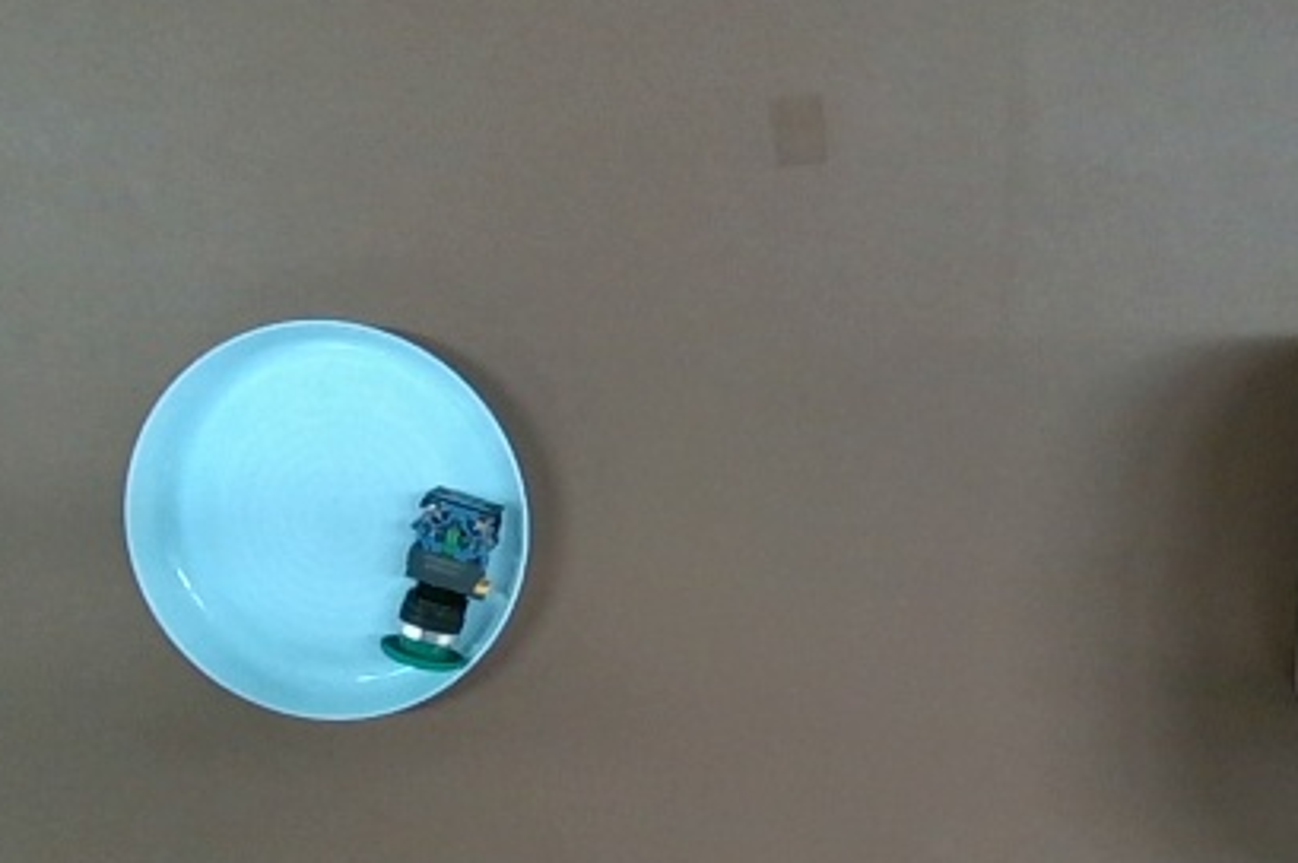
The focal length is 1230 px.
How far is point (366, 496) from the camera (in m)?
0.568
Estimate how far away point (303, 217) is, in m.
0.551
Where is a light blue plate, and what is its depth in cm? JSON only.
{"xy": [290, 452], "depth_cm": 56.5}
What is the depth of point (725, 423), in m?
0.562
